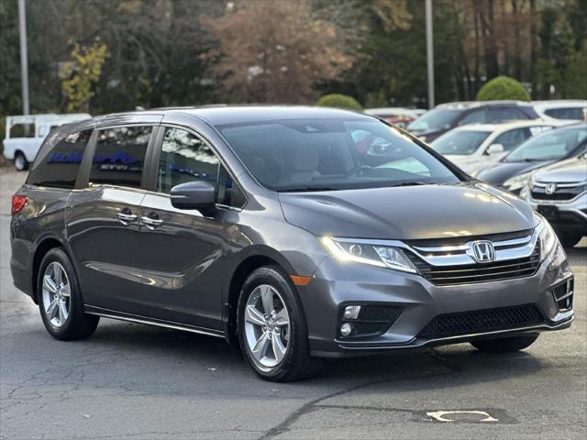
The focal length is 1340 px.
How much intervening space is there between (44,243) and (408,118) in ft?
106

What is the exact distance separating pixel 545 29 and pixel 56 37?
24302 millimetres

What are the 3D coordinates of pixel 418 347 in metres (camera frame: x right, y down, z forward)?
(0.70, 0.72, 7.53)

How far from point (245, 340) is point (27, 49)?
41.9m

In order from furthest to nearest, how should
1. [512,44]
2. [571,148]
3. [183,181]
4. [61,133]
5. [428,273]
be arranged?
[512,44]
[571,148]
[61,133]
[183,181]
[428,273]

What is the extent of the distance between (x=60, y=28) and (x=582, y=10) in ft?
81.2

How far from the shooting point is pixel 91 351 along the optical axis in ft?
31.3

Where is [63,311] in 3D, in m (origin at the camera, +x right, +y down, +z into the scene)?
(-1.71, 0.68, 9.97)

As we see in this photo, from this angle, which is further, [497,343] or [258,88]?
[258,88]

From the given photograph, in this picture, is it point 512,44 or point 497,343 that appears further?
point 512,44

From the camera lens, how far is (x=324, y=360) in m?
7.91

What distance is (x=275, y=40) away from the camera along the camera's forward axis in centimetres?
5194

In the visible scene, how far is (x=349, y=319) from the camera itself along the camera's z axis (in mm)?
7512

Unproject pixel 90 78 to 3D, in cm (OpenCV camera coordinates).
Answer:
(-801, -559, 5294)

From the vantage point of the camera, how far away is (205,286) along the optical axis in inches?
331

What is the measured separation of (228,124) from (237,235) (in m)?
1.06

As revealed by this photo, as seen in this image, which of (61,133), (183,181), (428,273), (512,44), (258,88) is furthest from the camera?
(512,44)

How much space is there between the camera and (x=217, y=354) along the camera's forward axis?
9180mm

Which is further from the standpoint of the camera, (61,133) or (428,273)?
(61,133)

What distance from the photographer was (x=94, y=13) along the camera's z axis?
54.8m

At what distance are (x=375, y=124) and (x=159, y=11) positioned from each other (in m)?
46.1

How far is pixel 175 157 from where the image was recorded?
9039 millimetres

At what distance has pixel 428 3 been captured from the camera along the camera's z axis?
142 feet
